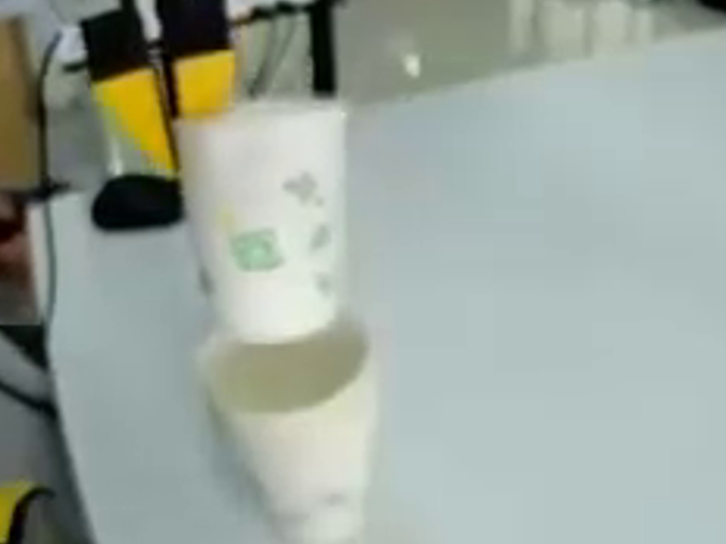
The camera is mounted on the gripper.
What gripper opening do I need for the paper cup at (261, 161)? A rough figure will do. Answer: around 6 centimetres
